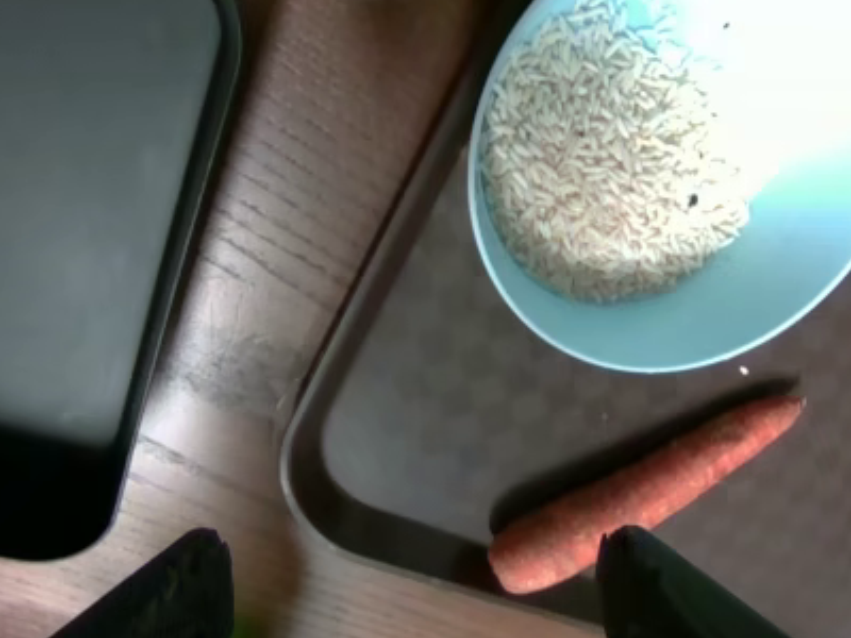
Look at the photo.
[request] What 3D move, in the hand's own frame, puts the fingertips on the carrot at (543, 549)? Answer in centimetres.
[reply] 5.0 centimetres to the right, 11.5 centimetres down and 12.0 centimetres forward.
